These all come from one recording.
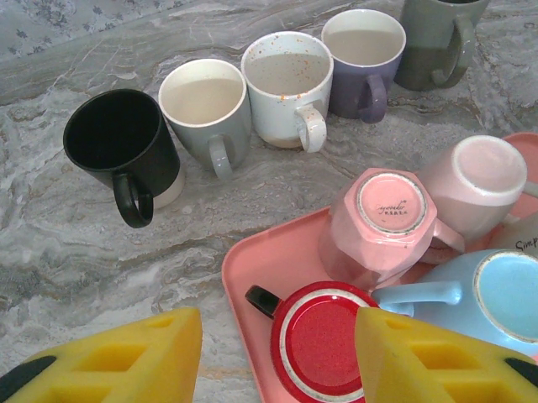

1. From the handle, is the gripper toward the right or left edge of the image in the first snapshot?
right
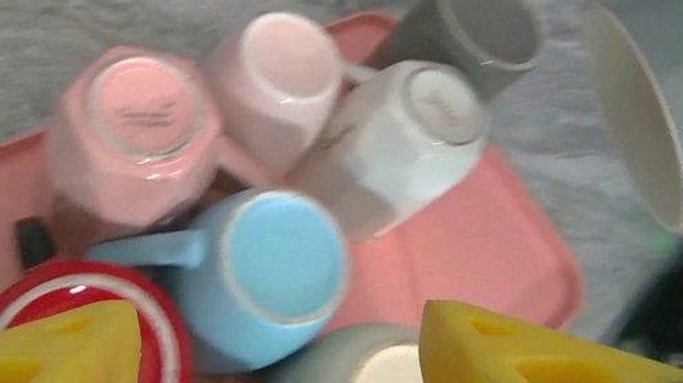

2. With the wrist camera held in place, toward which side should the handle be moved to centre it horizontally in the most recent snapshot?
right
